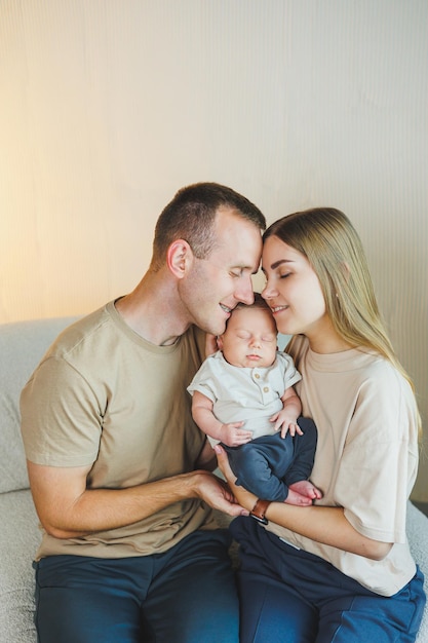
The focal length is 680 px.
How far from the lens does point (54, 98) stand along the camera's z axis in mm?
2346

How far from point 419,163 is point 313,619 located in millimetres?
1479

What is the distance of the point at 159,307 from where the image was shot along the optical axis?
1.67m

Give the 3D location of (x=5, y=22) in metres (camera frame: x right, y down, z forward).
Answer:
(-0.71, -1.02, 2.31)

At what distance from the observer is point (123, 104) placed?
7.62 ft

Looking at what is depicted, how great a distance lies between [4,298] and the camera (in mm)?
2582

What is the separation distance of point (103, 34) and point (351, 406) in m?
1.55

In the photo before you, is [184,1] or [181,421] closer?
[181,421]

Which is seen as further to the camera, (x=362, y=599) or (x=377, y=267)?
(x=377, y=267)

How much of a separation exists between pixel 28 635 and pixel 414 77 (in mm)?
1969

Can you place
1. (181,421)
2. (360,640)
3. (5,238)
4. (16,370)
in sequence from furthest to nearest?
(5,238)
(16,370)
(181,421)
(360,640)

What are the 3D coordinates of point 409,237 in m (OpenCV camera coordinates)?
(0.66, -0.28, 2.31)

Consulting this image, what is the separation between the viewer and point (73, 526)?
5.24 feet

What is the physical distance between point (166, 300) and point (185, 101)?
3.08 ft

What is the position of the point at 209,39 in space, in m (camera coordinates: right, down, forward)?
(-0.01, -0.94, 2.25)

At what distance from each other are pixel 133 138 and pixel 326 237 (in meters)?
1.10

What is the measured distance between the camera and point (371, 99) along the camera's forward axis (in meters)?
2.24

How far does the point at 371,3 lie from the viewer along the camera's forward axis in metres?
2.18

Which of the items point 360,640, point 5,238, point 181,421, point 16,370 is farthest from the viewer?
point 5,238

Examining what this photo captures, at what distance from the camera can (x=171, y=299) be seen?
1.68m

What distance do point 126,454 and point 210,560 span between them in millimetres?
340

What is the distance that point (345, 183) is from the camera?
2.31 meters
